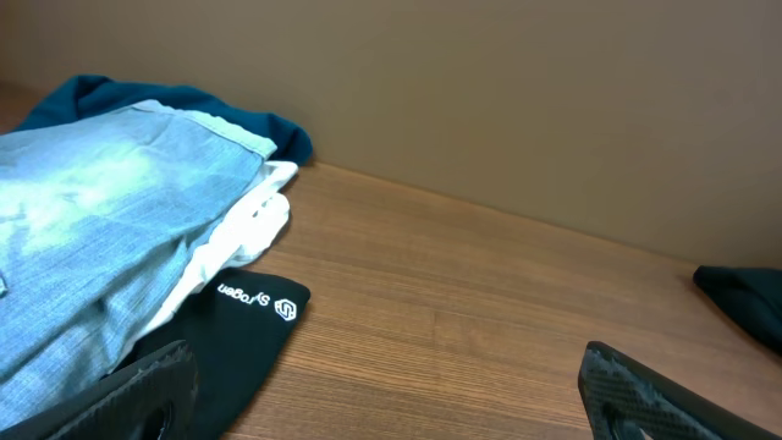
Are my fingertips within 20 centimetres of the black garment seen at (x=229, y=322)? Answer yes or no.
no
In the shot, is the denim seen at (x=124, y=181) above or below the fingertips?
above
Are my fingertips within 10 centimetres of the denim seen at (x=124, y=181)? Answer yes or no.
no
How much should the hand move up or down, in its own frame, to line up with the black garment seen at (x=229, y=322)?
down by 12.9 centimetres
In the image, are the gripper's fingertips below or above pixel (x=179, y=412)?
above
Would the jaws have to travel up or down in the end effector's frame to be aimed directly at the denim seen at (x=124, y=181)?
down
